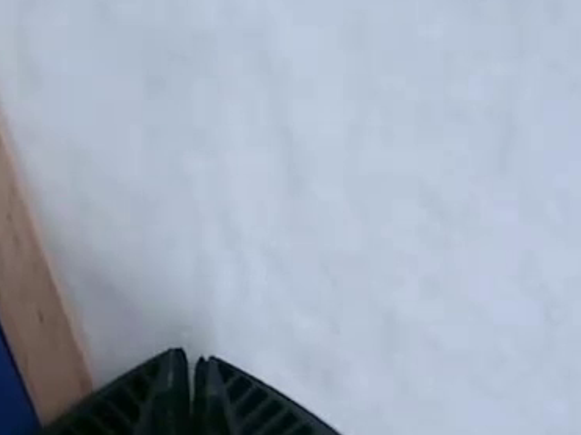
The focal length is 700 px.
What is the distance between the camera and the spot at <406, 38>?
Along the camera's viewing axis, the spot at <406, 38> is 4.7 in out.

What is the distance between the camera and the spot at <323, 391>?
Along the camera's viewing axis, the spot at <323, 391> is 5.0 in out.

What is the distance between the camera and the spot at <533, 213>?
Along the camera's viewing axis, the spot at <533, 213> is 5.0 in out.

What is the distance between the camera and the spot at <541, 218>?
Along the camera's viewing axis, the spot at <541, 218> is 5.0 in out.

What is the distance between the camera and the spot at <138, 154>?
Along the camera's viewing axis, the spot at <138, 154> is 4.5 in out.

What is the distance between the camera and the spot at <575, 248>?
Along the camera's viewing axis, the spot at <575, 248> is 5.1 in out.

